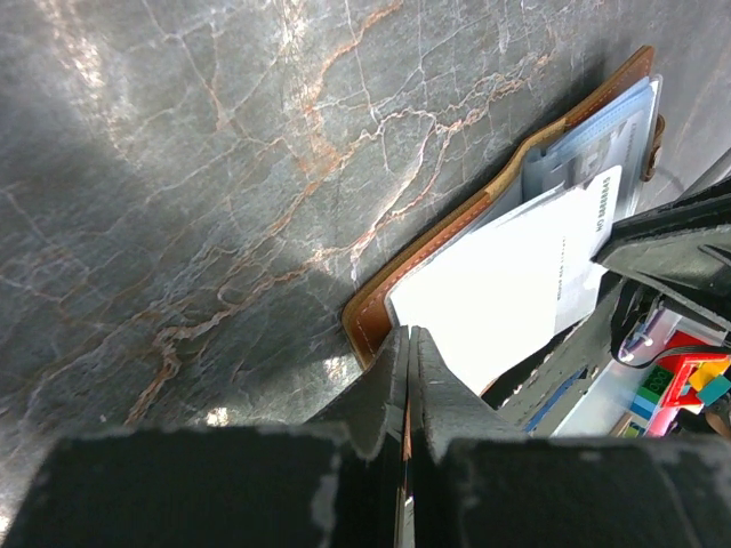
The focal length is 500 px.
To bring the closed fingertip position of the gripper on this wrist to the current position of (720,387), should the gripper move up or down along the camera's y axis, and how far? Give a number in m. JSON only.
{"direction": "down", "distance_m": 0.165}

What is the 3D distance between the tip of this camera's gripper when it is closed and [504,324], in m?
0.06

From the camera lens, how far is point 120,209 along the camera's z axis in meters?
0.08

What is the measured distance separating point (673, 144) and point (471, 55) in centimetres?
23.9

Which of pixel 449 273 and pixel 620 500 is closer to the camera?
pixel 620 500

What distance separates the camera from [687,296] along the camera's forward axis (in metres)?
0.18

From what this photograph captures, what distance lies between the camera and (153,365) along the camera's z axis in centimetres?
9.7

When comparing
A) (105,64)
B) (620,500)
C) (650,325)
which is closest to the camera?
(620,500)

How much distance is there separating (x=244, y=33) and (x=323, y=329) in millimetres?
71

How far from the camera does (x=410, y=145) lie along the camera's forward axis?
121 mm

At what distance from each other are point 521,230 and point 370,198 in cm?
6.4

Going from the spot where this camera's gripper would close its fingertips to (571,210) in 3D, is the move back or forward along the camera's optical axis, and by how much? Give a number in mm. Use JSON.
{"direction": "forward", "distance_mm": 19}

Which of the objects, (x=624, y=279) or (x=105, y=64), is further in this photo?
(x=624, y=279)

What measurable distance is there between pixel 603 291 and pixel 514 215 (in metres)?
0.21

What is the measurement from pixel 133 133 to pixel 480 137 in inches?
3.71

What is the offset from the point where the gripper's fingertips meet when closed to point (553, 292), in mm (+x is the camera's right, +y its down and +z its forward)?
(64, -11, 48)

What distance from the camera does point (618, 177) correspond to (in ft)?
0.57

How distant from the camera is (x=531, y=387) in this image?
0.28m

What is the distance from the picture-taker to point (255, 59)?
0.278 ft

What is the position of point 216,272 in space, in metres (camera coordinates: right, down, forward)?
(-0.028, 0.000, 0.098)

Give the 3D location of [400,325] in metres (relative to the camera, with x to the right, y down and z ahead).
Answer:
(0.010, 0.015, 0.144)

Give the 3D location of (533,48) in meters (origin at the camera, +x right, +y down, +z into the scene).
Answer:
(0.049, -0.066, 0.140)

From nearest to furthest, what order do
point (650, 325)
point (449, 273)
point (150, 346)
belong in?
point (150, 346) → point (449, 273) → point (650, 325)

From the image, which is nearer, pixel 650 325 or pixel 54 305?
pixel 54 305

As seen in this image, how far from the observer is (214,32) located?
0.08m

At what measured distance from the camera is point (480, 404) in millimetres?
86

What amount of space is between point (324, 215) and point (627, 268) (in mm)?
130
